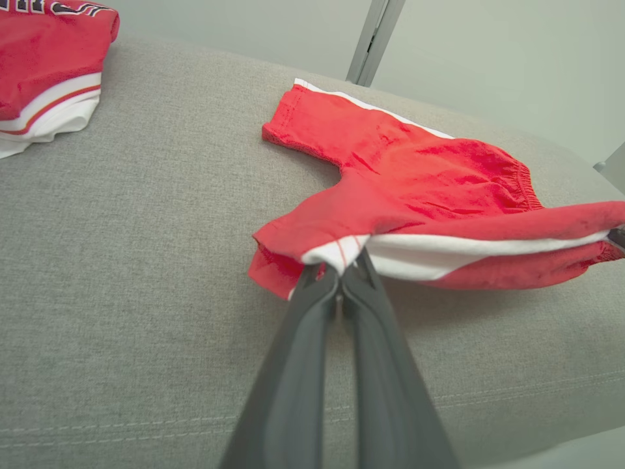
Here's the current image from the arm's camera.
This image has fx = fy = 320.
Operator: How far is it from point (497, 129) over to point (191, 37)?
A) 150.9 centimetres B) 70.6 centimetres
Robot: B
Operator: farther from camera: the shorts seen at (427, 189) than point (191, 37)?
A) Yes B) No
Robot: B
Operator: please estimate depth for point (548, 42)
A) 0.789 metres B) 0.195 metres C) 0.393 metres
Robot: A
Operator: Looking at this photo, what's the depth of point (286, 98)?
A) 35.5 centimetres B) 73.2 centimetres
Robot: A
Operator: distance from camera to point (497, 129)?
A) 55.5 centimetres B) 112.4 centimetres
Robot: A
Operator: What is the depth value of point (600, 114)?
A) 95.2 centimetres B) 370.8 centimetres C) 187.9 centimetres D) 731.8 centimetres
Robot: A
